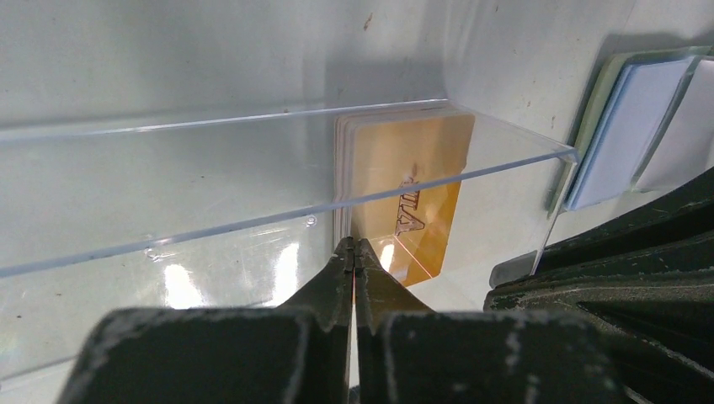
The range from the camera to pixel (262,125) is 12.6 cm.
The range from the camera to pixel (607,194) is 25.1 cm.
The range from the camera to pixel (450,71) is 15.1 cm.
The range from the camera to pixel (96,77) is 9.9 cm.
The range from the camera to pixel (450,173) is 15.8 cm.
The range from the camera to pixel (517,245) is 24.7 cm.
